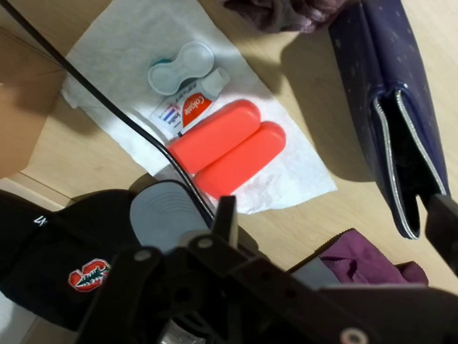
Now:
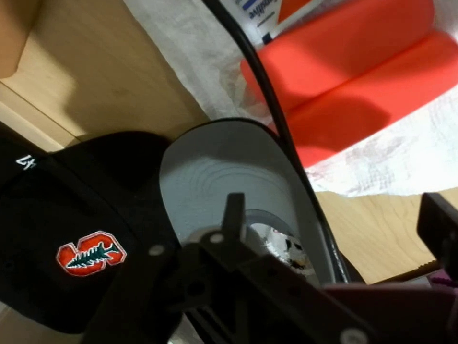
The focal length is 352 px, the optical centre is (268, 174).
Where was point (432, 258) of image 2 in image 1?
[320, 244]
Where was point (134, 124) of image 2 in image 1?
[110, 186]
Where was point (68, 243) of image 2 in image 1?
[75, 270]
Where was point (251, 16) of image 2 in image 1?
[169, 123]
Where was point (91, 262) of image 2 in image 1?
[92, 280]
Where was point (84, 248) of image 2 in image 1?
[86, 272]
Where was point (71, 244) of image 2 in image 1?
[77, 270]
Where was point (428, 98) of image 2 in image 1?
[271, 156]
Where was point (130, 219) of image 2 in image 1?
[115, 248]
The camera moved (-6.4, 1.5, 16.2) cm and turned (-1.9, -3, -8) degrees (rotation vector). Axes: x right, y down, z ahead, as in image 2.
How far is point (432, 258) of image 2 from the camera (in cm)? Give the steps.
Same point in image 1: (320, 244)
Lens distortion: small
Without the rotation = (320, 244) rotated by (1.9, 3, 8) degrees = (329, 240)
Disparity in x = 329 - 432 = -103 px
Pixels from centre = 329 - 268 = 61 px
Depth = (focal length * move right - pixels from centre * move ahead) / disparity = (352 * (-6.4) - 61 * 16.2) / (-103) = (-2252.8 - 988.2) / (-103) = -3241 / (-103) = 31.5 cm
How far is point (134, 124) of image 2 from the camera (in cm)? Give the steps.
Same point in image 1: (110, 186)
Lens distortion: small
Without the rotation = (110, 186) rotated by (1.9, 3, 8) degrees = (132, 154)
Disparity in y = 154 - 124 = 30 px
Pixels from centre = 154 - 174 = -20 px
Depth = (focal length * move down - pixels from centre * move ahead) / disparity = (352 * 1.5 - (-20) * 16.2) / 30 = (528 - (-324)) / 30 = 852 / 30 = 28.4 cm
